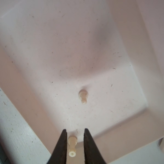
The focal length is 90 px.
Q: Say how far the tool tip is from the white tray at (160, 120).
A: The distance from the fingertips to the white tray at (160, 120) is 5.9 in.
